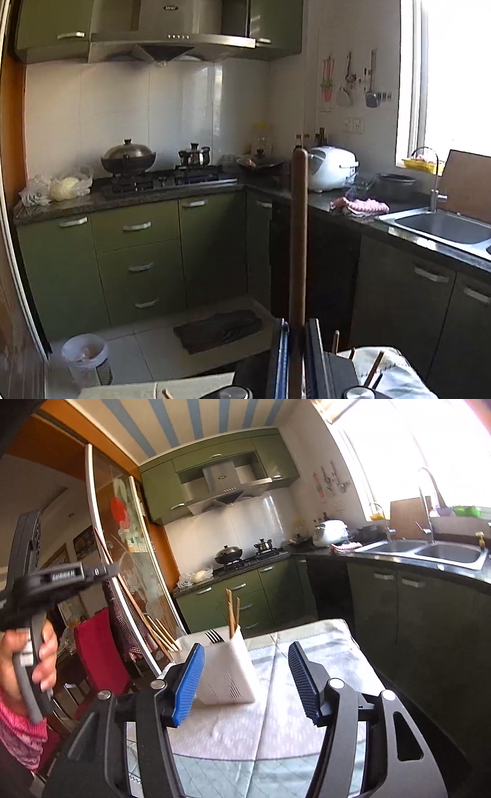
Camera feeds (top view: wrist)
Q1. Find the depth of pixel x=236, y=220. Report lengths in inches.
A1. Around 76.5 in

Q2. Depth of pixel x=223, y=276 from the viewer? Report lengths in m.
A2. Around 1.987 m

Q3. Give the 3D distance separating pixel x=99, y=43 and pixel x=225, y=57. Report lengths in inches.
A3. Around 36.1 in

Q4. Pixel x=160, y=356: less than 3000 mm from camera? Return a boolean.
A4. True

